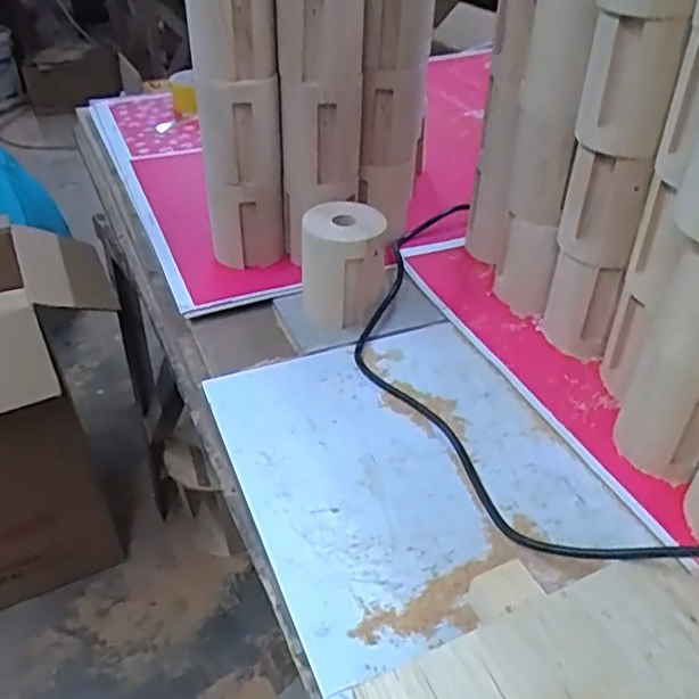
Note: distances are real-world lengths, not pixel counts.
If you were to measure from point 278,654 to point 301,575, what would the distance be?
64.5 centimetres

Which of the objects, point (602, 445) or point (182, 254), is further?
point (182, 254)

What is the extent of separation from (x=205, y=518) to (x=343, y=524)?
0.898 m

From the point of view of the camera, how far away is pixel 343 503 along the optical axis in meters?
0.497

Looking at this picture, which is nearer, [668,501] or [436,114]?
[668,501]

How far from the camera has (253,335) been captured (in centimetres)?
68.0

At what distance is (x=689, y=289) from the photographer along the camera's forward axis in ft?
1.502

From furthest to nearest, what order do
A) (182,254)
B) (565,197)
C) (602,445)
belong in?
(182,254)
(565,197)
(602,445)

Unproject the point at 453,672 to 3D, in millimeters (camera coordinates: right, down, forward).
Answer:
(57, 177, 370)

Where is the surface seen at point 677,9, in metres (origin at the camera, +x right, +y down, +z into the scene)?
(0.222, -0.230, 0.457)

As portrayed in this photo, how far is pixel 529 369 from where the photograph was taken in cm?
62.7

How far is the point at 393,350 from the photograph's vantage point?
0.648 m

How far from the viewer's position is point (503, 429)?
0.562m

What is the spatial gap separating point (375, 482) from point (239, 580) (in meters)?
0.786

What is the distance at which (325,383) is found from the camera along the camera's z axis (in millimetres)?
605

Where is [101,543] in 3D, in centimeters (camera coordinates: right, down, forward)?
(-42.9, 33.6, 117.0)

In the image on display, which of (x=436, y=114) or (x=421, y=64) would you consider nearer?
(x=421, y=64)

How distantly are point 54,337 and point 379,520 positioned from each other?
1.483 m

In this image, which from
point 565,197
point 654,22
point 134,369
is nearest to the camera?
point 654,22

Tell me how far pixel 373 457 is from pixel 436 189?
21.88 inches

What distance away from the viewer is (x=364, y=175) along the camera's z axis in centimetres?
74.1

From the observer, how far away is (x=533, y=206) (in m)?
0.639

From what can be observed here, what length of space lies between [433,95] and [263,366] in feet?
2.674
